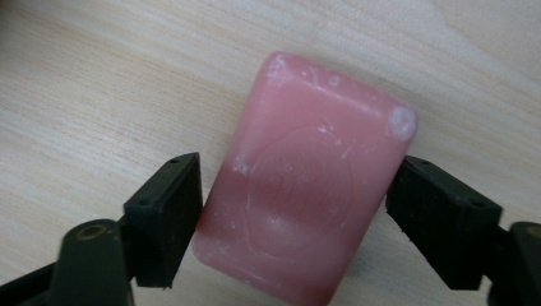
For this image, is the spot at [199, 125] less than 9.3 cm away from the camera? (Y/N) N
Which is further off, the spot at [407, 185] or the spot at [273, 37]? the spot at [273, 37]
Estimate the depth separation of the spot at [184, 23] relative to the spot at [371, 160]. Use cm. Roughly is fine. 3 cm
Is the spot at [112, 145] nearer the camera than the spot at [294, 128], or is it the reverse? the spot at [294, 128]
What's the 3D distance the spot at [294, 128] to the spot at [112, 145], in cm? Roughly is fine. 9 cm
